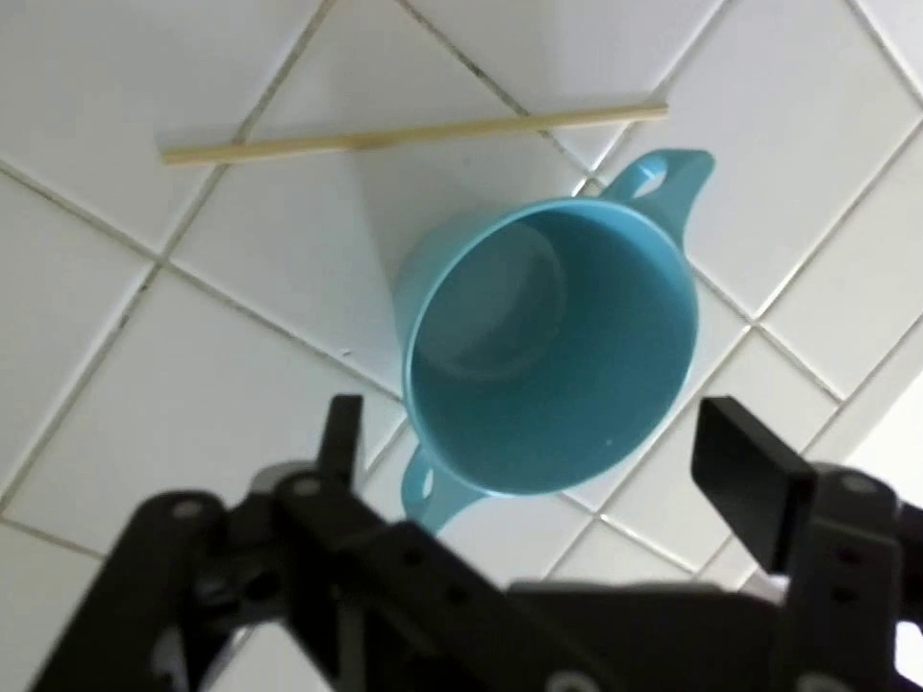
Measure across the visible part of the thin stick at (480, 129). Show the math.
Physical size ≈ 18.1 cm
Edges: (162, 159), (666, 112)
Size in the image = sqrt((666 - 162)^2 + (159 - 112)^2) = 506 px
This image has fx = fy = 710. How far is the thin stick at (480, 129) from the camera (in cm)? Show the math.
Distance = focal length * physical size / size in the image = 710 * 18.1 / 506 = 25.4 cm
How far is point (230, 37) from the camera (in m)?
0.216
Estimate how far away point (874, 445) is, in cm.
36.3
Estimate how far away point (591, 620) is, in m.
0.090
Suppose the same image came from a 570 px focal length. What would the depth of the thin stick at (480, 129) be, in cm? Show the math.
Distance = focal length * physical size / size in the image = 570 * 18.1 / 506 = 20.4 cm
